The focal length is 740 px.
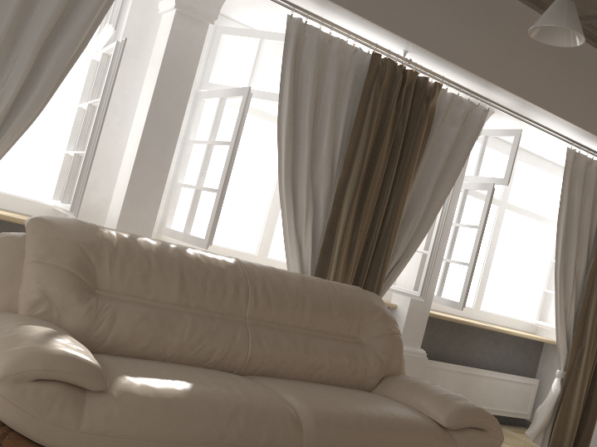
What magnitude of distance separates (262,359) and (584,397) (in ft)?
11.4

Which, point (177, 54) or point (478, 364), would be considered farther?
point (478, 364)

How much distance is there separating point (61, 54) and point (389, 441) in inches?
86.6

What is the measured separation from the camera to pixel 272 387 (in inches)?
112

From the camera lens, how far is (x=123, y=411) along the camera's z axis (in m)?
2.24

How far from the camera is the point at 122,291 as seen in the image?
2.84 m

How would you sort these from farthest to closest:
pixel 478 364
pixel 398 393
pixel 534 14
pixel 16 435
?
pixel 478 364, pixel 534 14, pixel 398 393, pixel 16 435

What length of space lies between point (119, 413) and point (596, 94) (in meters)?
4.08

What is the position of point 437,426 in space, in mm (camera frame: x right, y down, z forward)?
(575, 838, 3003)

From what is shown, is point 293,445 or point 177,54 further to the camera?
point 177,54

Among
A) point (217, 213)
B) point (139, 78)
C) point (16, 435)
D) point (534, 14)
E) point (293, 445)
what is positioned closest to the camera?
point (16, 435)

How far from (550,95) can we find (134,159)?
107 inches

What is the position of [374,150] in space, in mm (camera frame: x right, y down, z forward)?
(441, -421, 4226)

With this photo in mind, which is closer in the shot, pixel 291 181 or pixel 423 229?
pixel 291 181

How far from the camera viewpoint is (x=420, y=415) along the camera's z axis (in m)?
3.01

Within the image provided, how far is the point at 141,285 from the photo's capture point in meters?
2.87

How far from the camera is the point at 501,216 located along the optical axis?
19.9ft

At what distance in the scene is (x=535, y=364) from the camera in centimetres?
633

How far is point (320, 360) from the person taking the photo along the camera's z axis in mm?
3211

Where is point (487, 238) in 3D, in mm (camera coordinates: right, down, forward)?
(1579, 125, 6067)

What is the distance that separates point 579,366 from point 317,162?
2.72m

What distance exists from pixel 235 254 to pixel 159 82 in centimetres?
133

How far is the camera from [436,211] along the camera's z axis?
4602mm
